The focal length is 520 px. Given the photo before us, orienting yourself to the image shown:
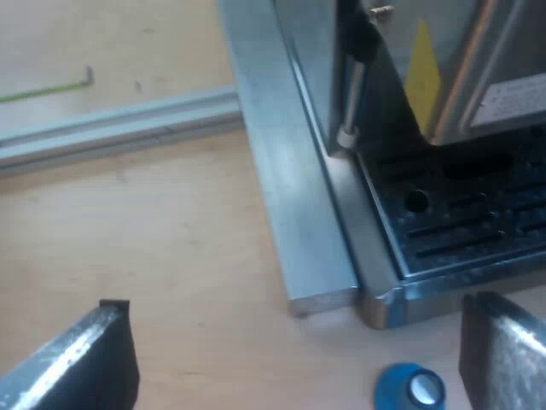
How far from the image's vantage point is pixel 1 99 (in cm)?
51.2

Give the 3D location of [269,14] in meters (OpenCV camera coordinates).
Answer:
(-0.010, -0.188, 0.481)

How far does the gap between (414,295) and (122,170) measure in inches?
11.07

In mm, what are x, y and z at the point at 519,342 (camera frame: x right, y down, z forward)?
(42, 22, 92)

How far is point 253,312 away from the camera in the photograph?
1.370ft

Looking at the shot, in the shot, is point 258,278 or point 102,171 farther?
point 102,171

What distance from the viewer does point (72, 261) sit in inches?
17.38

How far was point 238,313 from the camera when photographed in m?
0.418

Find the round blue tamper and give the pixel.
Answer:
(409, 389)

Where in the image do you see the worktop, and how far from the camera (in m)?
[171, 231], 0.450 m

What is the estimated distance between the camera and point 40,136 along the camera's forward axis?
46.4 centimetres

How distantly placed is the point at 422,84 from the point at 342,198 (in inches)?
7.56

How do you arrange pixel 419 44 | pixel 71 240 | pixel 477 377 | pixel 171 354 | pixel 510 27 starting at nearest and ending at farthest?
pixel 477 377, pixel 510 27, pixel 419 44, pixel 171 354, pixel 71 240

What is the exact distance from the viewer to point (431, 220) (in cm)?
38.2

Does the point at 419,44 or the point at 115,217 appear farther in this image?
the point at 115,217

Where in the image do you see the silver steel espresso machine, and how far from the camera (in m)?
[444, 213], 0.384 m

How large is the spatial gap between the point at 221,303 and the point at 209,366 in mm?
50

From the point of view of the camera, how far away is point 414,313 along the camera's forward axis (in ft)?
1.254

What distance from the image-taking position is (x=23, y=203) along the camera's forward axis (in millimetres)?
466

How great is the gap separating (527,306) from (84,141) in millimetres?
396
